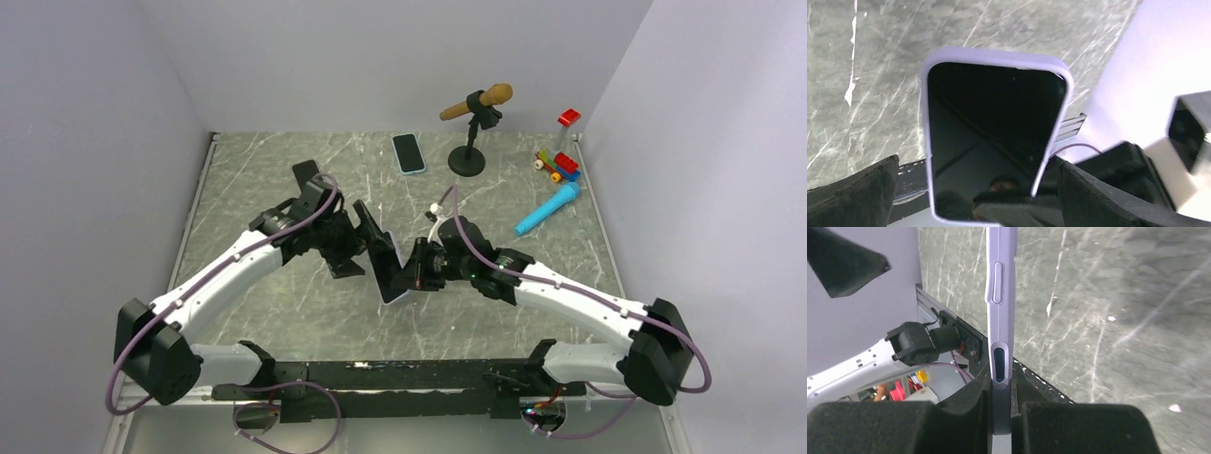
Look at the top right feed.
How far are the pincers' tips from the lavender case seen at (x=993, y=55) (cm)? Roughly is fine. Answer: 6
In this picture, how far from the camera is the phone seen at (x=993, y=124) (cm)? Roughly is fine. Answer: 14
Does the ray from the fingers go within 3 centimeters of the phone seen at (x=993, y=124)? Answer: yep
